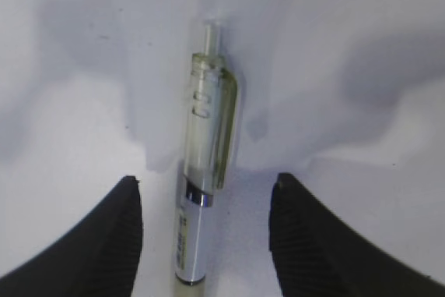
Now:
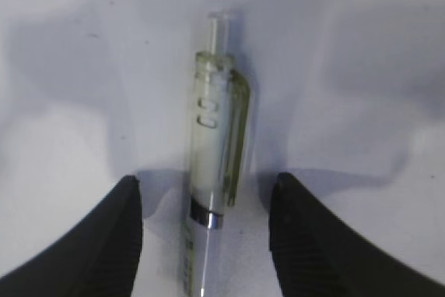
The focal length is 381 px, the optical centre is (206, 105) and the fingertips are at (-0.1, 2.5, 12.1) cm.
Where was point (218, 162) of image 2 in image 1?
[209, 148]
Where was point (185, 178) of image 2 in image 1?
[180, 162]
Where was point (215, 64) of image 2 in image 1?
[209, 63]
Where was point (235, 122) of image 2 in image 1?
[224, 115]
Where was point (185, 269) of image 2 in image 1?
[179, 243]
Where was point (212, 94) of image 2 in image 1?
[206, 89]
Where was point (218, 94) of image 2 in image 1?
[210, 89]
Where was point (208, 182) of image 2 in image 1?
[201, 165]
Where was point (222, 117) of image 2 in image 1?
[213, 109]
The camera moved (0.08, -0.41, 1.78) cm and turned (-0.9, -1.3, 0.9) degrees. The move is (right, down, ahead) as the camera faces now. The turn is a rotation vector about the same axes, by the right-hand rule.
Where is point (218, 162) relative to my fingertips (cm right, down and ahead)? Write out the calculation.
In image 1: (209, 148)
Lens distortion: small
Corrected for the turn = (209, 148) rotated by (0.9, 1.3, -0.9) degrees = (218, 142)
Shift in y = 142 − 162 = -20 px
Pixels from centre = 142 − 105 = 37 px
Depth = (focal length × move down − pixels from centre × move ahead) ÷ shift = (381 × (-0.41) − 37 × 1.78) ÷ (-20) = (-156.21 − 65.86) ÷ (-20) = -222.07 ÷ (-20) = 11.1 cm
Right of the camera = (x − centre x) × depth ÷ focal length = (218 − 206) × 11.1 ÷ 381 = 0.3 cm
Down from the camera = (y − centre y) × depth ÷ focal length = (162 − 105) × 11.1 ÷ 381 = 1.7 cm
Offset = (right, down, depth) − fingertips = (0.3, 1.7, 11.1) − (-0.1, 2.5, 12.1) = (0.4, -0.8, -1.0) cm
Between the fingers? maybe
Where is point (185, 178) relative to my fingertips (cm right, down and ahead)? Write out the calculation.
In image 1: (180, 162)
Lens distortion: small
Corrected for the turn = (180, 162) rotated by (0.9, 1.3, -0.9) degrees = (190, 156)
Shift in y = 156 − 178 = -22 px
Pixels from centre = 156 − 105 = 51 px
Depth = (focal length × move down − pixels from centre × move ahead) ÷ shift = (381 × (-0.41) − 51 × 1.78) ÷ (-22) = (-156.21 − 90.78) ÷ (-22) = -246.99 ÷ (-22) = 11.2 cm
Right of the camera = (x − centre x) × depth ÷ focal length = (185 − 206) × 11.2 ÷ 381 = -0.6 cm
Down from the camera = (y − centre y) × depth ÷ focal length = (178 − 105) × 11.2 ÷ 381 = 2.1 cm
Offset = (right, down, depth) − fingertips = (-0.6, 2.1, 11.2) − (-0.1, 2.5, 12.1) = (-0.5, -0.4, -0.9) cm
Between the fingers? yes
